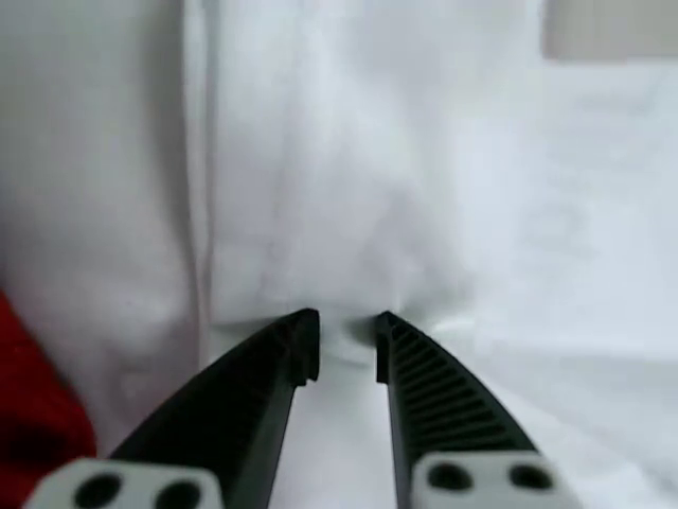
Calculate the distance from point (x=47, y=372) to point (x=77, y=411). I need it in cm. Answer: ~1.5 cm.
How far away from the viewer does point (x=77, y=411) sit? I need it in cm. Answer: ~13.1 cm.
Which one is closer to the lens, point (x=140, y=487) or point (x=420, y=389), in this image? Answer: Point (x=140, y=487).
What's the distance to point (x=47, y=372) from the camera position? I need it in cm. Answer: ~12.3 cm.
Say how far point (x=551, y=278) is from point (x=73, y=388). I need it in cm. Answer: ~13.4 cm.
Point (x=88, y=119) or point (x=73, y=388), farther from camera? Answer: Point (x=73, y=388).
